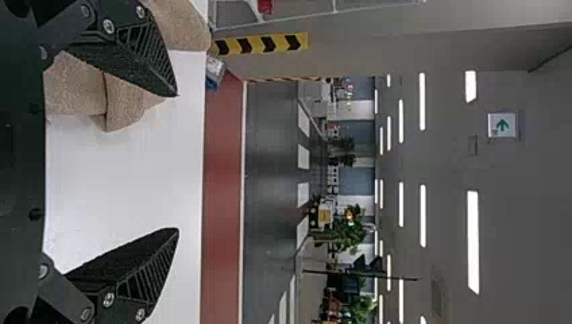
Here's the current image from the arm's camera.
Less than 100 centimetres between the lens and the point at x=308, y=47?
No
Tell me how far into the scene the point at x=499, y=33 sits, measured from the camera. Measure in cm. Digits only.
197.0
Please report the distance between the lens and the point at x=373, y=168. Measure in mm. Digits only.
13861
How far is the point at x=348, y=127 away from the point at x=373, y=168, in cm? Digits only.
224.7
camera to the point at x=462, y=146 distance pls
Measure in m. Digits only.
4.100
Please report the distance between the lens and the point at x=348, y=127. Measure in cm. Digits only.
1411.2
